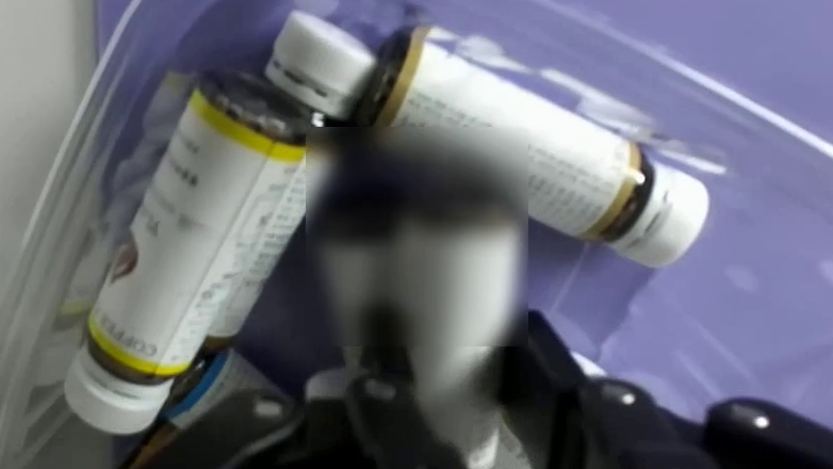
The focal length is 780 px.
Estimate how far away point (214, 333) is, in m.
0.179
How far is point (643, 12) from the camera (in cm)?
17.2
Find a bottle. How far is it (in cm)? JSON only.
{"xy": [606, 196], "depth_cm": 16.6}
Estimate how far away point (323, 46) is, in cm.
15.6
